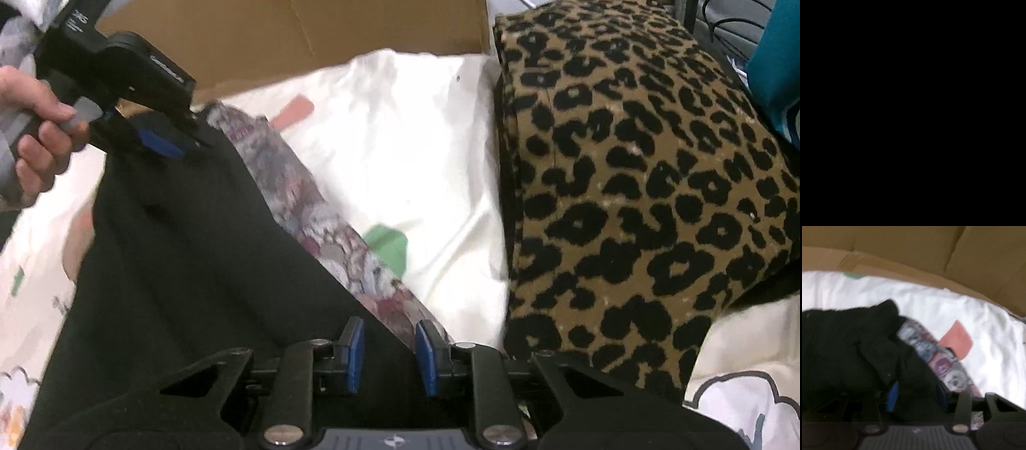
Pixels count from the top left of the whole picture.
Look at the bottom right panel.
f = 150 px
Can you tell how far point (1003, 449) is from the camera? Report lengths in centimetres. 3.8 centimetres, roughly.
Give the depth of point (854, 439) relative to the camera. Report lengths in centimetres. The camera is 4.9 centimetres from point (854, 439).
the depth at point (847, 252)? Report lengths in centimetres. Roughly 28.2 centimetres from the viewpoint.
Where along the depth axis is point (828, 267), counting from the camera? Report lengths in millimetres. 264 millimetres or so.
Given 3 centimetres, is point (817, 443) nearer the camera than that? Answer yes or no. no
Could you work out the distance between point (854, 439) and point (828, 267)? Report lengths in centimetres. 33.5 centimetres or so.
